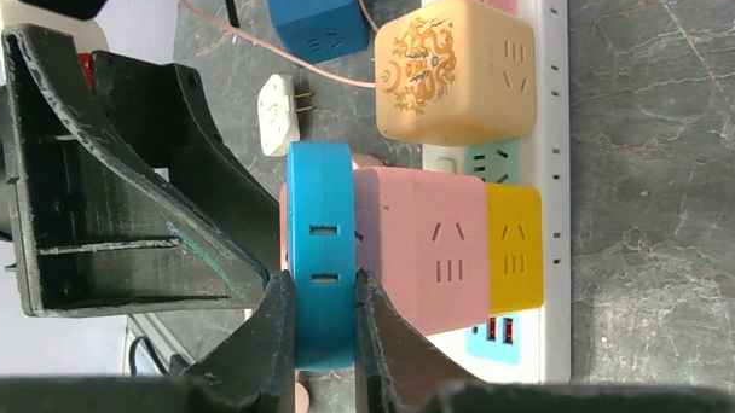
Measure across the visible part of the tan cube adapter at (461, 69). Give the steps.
True size ≈ 7.5 cm
Edges: (376, 72), (534, 68)
Size in pixels = √((534 - 376)² + (72 - 68)²) = 158 px
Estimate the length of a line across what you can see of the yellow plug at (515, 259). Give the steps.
True size ≈ 5.8 cm
Edges: (513, 186), (518, 311)
Size in pixels = √((518 - 513)² + (311 - 186)²) = 125 px
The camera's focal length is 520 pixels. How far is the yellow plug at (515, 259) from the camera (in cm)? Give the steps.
Depth = focal length · true size / size in pixels = 520 · 5.8 / 125 = 24.1 cm
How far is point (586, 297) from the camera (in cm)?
26.3
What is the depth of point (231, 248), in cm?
17.7
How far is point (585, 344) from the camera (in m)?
0.264
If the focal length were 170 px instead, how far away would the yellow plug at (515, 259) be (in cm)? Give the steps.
Depth = focal length · true size / size in pixels = 170 · 5.8 / 125 = 7.9 cm
